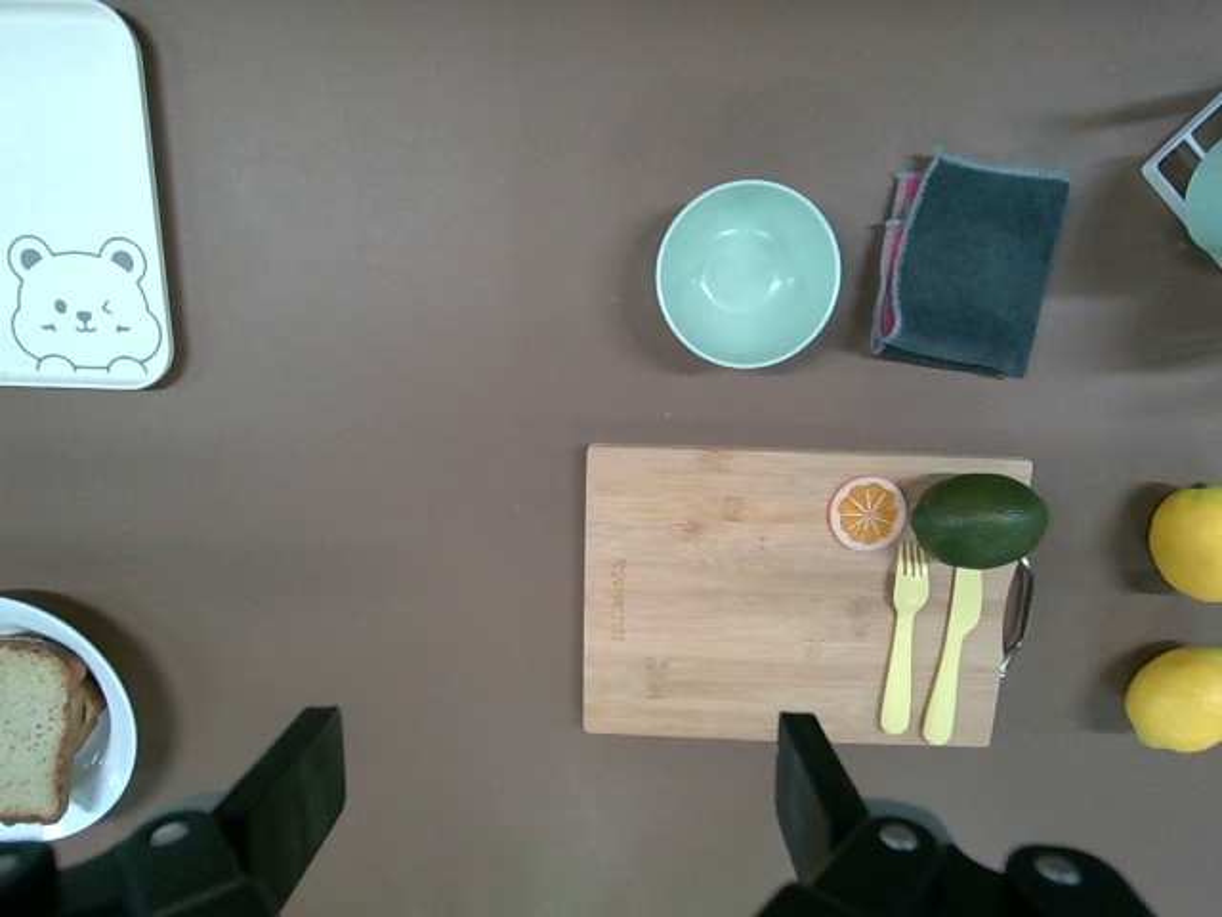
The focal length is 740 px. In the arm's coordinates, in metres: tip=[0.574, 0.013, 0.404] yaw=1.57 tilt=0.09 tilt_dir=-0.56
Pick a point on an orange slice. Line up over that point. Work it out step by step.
Orange slice: at (867, 511)
Spot straight below the gripper: (621, 439)
Error right in the image ≈ 0.183 m
Error up in the image ≈ -0.052 m
Image right, in the arm's axes = (cos(yaw), sin(yaw)) = (cos(1.57), sin(1.57)) = (0.001, 1.000)
Image up, in the arm's axes = (-sin(yaw), cos(yaw)) = (-1.000, 0.001)
Move = error right × image right + error up × image up = 0.183 × (0.001, 1.000) + (-0.052) × (-1.000, 0.001) = (0.052, 0.183) m
New position = tip + move = (0.574, 0.013) + (0.052, 0.183) = (0.626, 0.196) m
Distance to move = √(0.052² + 0.183²) = 0.190 m
Lined up already (within 0.02 m)? 0.190 ≥ 0.02, so no
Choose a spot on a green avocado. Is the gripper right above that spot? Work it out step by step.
Green avocado: at (980, 518)
Spot straight below the gripper: (621, 439)
Error right in the image ≈ 0.241 m
Error up in the image ≈ -0.043 m
Image right, in the arm's axes = (cos(yaw), sin(yaw)) = (cos(1.57), sin(1.57)) = (0.001, 1.000)
Image up, in the arm's axes = (-sin(yaw), cos(yaw)) = (-1.000, 0.001)
Move = error right × image right + error up × image up = 0.241 × (0.001, 1.000) + (-0.043) × (-1.000, 0.001) = (0.043, 0.241) m
New position = tip + move = (0.574, 0.013) + (0.043, 0.241) = (0.617, 0.254) m
Distance to move = √(0.043² + 0.241²) = 0.245 m
Lined up (within 0.02 m)? 0.245 ≥ 0.02, so no
